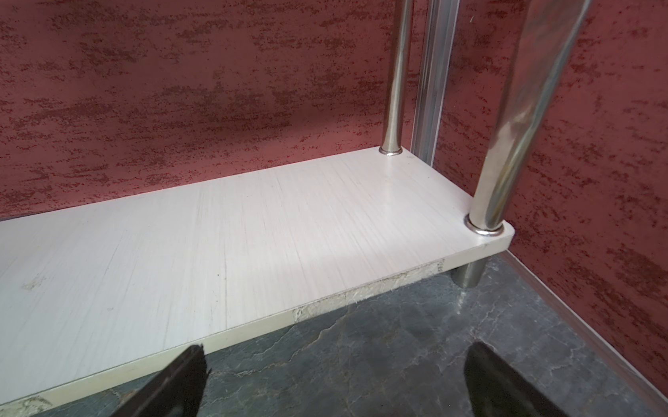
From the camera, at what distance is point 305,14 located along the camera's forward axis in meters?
0.372

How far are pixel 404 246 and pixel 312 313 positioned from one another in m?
0.087

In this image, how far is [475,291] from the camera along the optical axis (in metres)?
0.257

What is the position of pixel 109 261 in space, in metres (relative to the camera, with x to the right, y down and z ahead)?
(-0.180, 0.040, 0.213)

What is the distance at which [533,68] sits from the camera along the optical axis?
0.543 ft

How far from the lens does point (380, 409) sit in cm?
18.5

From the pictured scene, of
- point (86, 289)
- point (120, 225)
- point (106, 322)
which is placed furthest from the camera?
point (120, 225)

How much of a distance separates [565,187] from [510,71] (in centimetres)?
17.2

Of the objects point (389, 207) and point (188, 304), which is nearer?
point (188, 304)

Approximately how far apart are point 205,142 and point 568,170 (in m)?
0.476

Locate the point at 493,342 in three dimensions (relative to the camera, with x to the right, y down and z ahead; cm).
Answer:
(12.9, 10.1, 21.8)

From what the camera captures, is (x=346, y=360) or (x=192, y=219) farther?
(x=192, y=219)

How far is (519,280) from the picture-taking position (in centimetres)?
26.4

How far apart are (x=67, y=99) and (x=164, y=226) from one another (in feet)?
0.918

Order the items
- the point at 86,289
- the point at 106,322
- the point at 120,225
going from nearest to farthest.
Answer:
the point at 106,322, the point at 86,289, the point at 120,225

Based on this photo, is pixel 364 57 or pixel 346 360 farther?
pixel 364 57

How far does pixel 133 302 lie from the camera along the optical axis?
18.1cm

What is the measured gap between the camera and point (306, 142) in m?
0.469

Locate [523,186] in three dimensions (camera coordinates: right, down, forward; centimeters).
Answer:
(22.9, -2.6, 32.8)

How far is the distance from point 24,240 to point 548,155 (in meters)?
0.518

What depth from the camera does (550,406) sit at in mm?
66

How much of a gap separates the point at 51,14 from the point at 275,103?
273 millimetres

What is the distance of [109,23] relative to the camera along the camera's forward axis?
328mm
